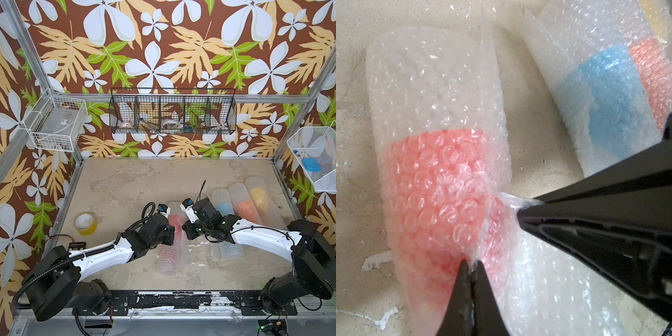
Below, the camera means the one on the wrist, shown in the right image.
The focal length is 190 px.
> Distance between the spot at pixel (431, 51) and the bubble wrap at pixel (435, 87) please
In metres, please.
0.02m
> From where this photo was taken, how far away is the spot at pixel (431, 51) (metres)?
0.11m
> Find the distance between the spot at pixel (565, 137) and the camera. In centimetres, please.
29cm
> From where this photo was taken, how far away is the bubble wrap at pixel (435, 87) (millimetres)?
101mm
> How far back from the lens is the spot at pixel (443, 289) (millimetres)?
91mm
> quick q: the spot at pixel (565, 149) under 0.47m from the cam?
yes
